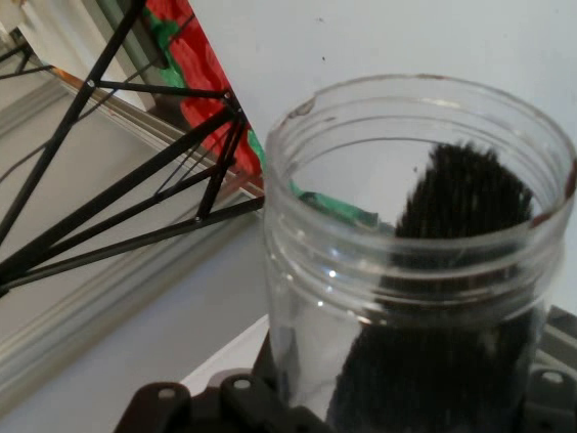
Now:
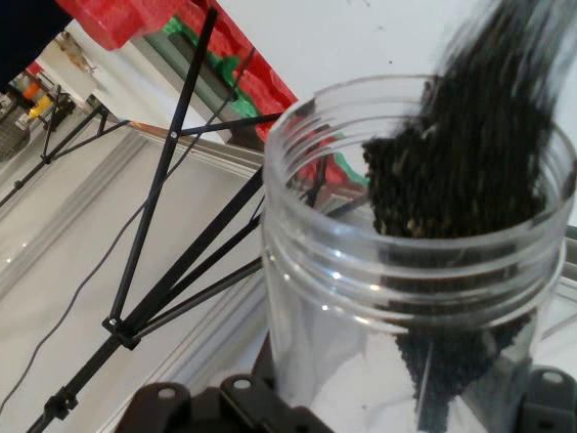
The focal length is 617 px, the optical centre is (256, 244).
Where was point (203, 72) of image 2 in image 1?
[138, 30]
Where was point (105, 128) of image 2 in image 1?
[25, 68]
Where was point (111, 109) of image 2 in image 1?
[35, 49]
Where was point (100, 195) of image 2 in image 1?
[5, 136]
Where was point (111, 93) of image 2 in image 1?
[37, 31]
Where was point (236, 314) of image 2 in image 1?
[120, 286]
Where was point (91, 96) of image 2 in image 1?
[16, 30]
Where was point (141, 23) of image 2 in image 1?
out of view
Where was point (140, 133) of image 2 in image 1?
[62, 83]
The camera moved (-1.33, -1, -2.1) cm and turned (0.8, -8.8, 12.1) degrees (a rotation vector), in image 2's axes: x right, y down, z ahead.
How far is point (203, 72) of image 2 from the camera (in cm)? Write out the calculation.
In image 1: (138, 30)
Lens distortion: small
Without the rotation = (138, 30) rotated by (-0.8, 8.8, -12.1) degrees = (194, 63)
Shift in x = 194 - 203 = -9 px, too small to triangulate
Estimated depth ≈ 120.8 cm
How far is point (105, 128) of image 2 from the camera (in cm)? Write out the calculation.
In image 1: (25, 68)
Lens distortion: small
Without the rotation = (25, 68) rotated by (-0.8, 8.8, -12.1) degrees = (99, 125)
Shift in x = 99 - 105 = -6 px, too small to triangulate
Estimated depth ≈ 319.0 cm
